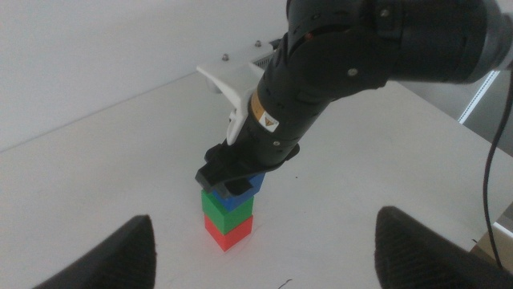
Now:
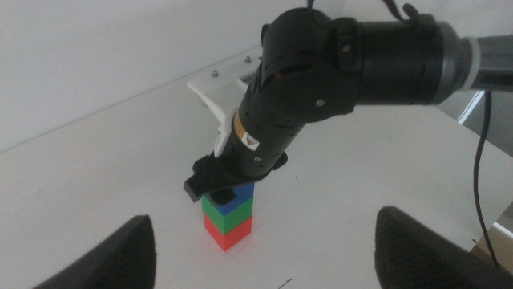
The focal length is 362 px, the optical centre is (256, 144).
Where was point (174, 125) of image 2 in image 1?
[174, 125]
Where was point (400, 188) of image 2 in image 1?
[400, 188]
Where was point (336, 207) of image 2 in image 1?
[336, 207]
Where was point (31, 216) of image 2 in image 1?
[31, 216]
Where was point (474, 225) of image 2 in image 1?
[476, 225]
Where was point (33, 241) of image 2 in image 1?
[32, 241]
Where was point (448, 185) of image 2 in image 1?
[448, 185]
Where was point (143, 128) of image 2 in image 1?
[143, 127]
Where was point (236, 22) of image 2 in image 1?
[236, 22]
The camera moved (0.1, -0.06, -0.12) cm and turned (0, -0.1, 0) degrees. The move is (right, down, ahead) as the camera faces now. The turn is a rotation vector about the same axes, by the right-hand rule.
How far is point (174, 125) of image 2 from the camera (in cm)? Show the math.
Match in image 1: (174, 125)
Lens distortion: small
With the camera's turn undone = (174, 125) rotated by (0, 0.1, 0) degrees = (175, 125)
Parallax in x = 175 − 174 = 1 px, too small to triangulate
Depth ≈ 71.2 cm
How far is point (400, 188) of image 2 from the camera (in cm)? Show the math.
Match in image 1: (400, 188)
Lens distortion: small
With the camera's turn undone = (400, 188) rotated by (0, 0.1, 0) degrees = (401, 188)
Parallax in x = 401 − 400 = 1 px, too small to triangulate
Depth ≈ 63.8 cm
